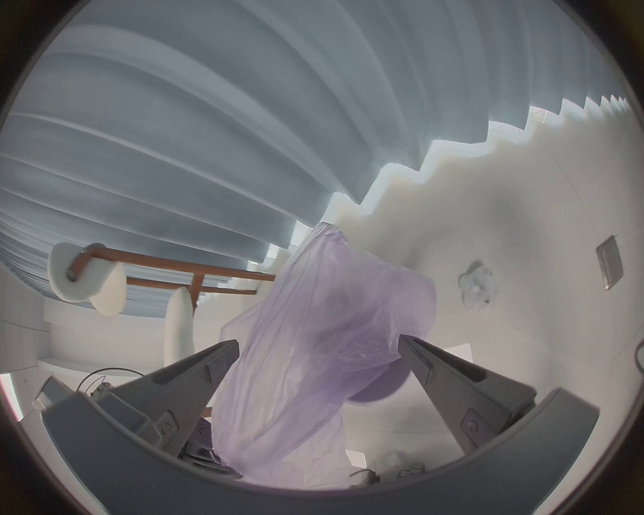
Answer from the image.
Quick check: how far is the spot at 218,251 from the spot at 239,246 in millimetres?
about 94mm
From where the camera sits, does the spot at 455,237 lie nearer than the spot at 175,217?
yep
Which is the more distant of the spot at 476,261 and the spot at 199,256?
the spot at 199,256
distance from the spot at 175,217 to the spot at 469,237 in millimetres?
about 925mm
